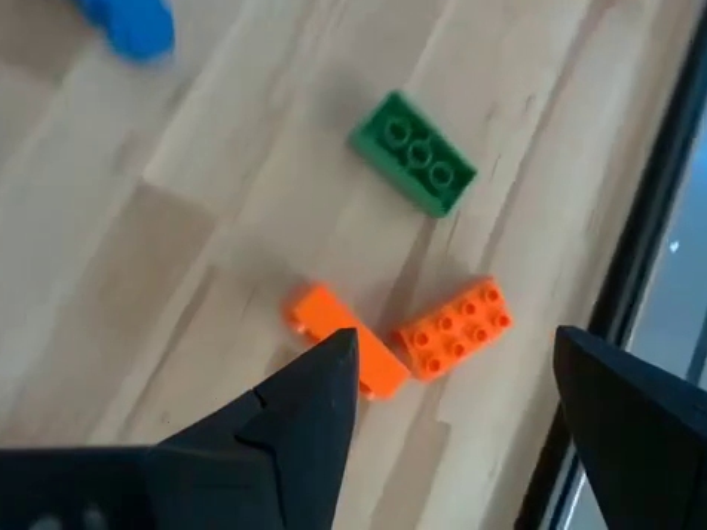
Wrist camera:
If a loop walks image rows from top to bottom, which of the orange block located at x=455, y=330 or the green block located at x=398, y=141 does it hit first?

the green block

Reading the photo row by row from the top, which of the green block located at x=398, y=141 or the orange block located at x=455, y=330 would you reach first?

the green block

